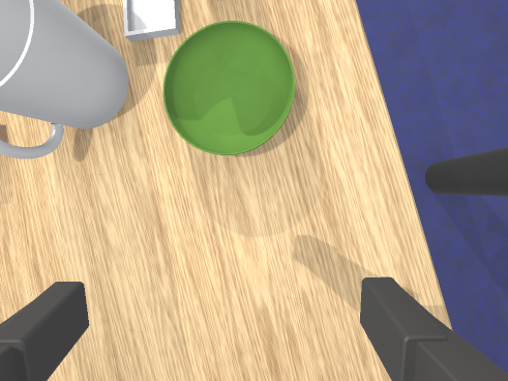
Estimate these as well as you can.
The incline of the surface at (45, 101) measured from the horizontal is 88°.
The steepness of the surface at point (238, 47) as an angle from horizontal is 33°.
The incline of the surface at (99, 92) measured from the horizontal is 88°.
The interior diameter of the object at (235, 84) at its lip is 11 centimeters.
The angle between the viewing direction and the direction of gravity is 8°.
